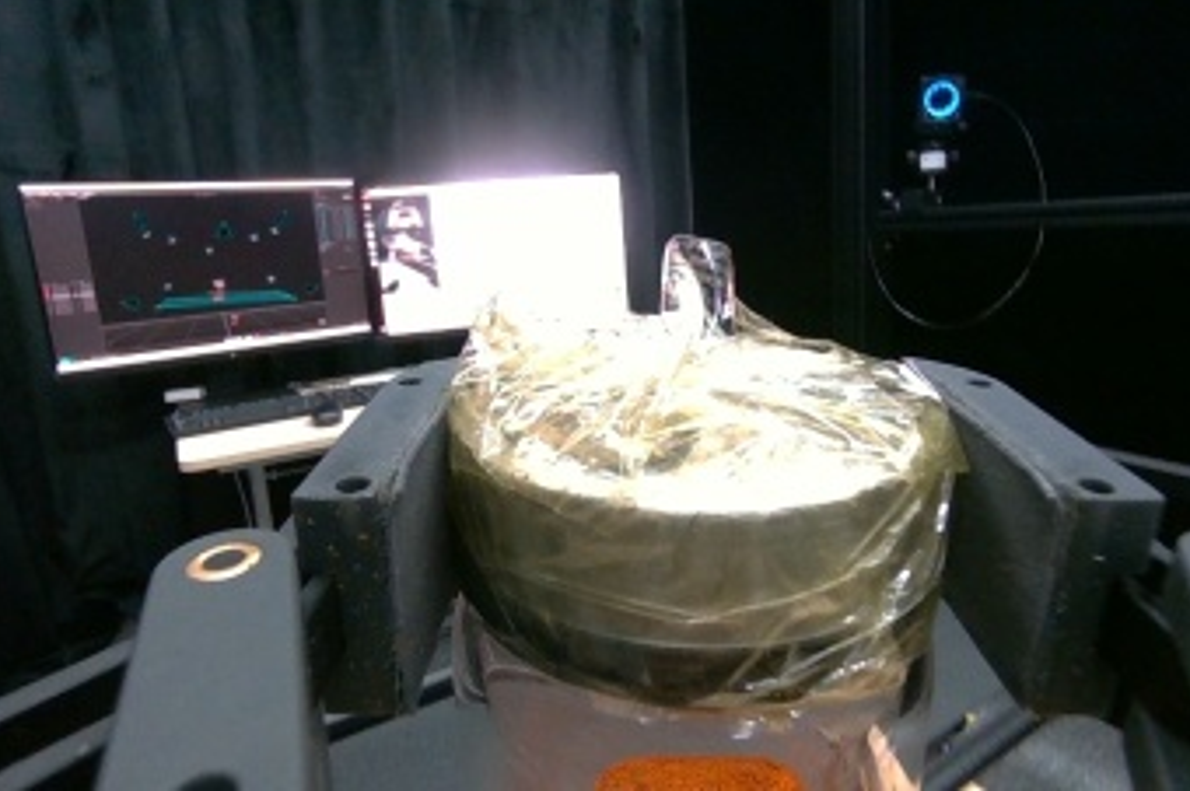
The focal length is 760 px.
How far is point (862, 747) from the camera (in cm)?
7.8
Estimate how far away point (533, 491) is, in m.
0.07
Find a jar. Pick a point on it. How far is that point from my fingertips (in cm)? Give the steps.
Where the fingertips would meet: at (673, 422), depth ≈ 11.4 cm
Jar: at (691, 512), depth ≈ 6.7 cm
Forward = object depth − fingertip depth = 6.7 − 11.4 = -4.7 cm
Right of the fingertips ≈ -0.2 cm
Down from the fingertips ≈ 0.5 cm
Straight-line distance = √(forward² + right² + down²) = √((-4.7)² + (-0.2)² + 0.5²) = 4.7 cm
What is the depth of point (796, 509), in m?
0.07
